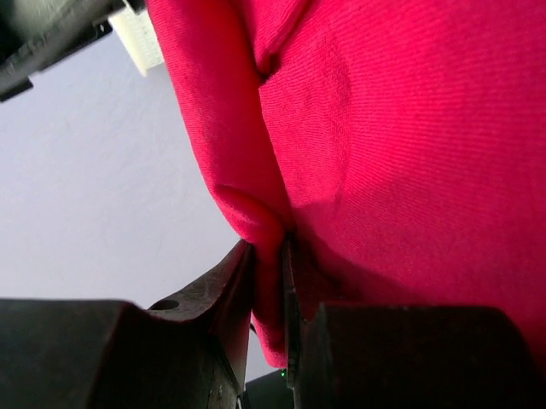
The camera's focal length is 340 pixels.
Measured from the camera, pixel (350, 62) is 3 inches away.
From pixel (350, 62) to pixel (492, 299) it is 2 inches.
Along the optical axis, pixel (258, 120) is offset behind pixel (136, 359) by 3 inches.
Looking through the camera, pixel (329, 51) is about 3 inches away.
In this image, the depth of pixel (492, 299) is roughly 2 inches.
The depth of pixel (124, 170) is 25 inches.
